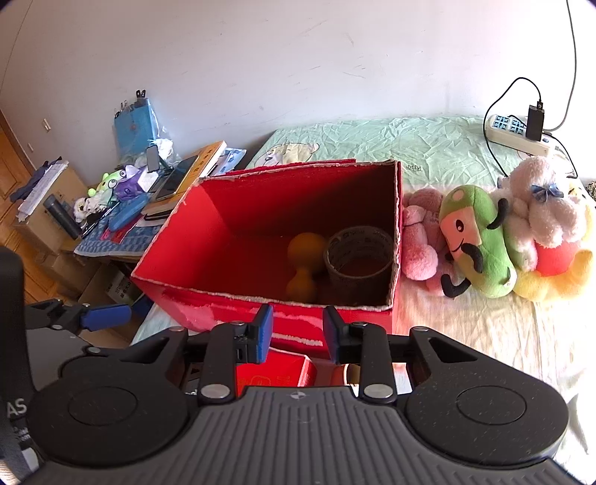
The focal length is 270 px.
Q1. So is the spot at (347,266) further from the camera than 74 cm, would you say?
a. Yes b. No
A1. b

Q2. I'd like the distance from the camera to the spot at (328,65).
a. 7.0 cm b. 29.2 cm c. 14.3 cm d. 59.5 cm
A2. d

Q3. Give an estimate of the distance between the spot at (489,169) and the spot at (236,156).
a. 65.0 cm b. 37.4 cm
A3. a

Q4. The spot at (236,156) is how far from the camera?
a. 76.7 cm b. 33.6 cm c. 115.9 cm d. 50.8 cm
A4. a

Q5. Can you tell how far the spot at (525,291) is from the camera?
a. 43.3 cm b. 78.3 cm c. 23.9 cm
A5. c

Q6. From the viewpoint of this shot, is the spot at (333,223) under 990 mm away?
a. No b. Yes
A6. b

